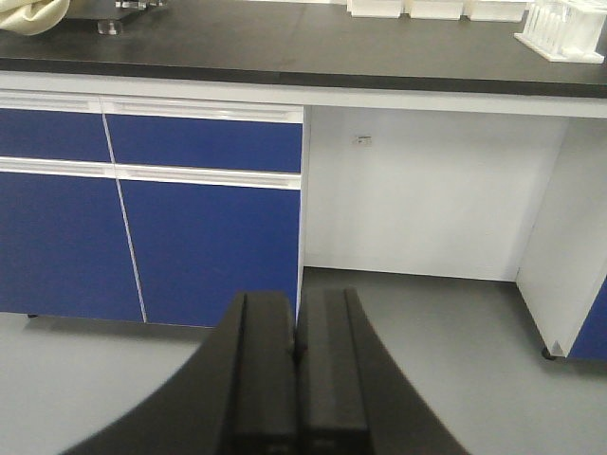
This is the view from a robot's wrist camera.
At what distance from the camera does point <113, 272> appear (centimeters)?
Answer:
approximately 113.3cm
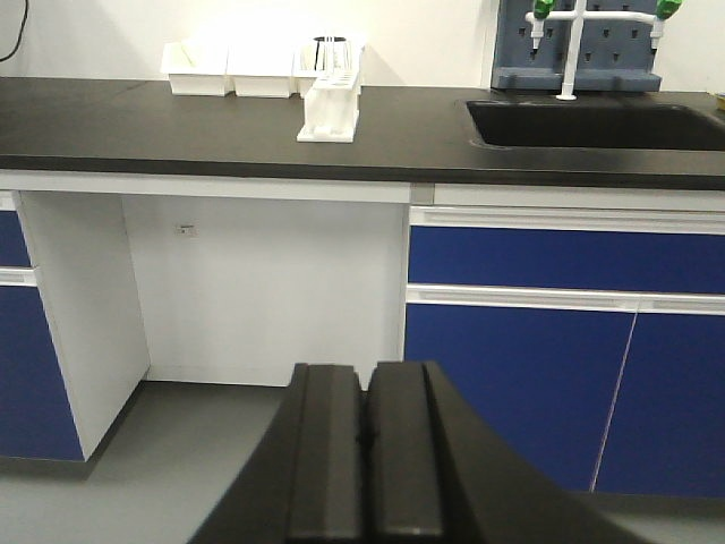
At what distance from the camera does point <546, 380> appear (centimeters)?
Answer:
approximately 102.7cm
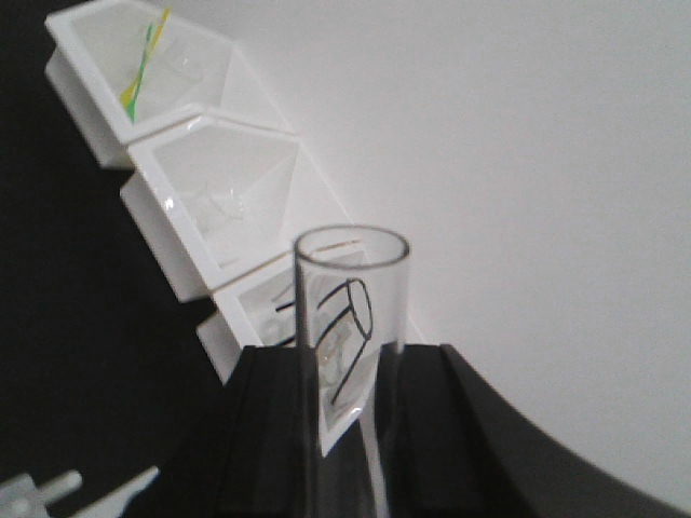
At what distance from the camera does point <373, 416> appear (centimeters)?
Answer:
approximately 10.5cm
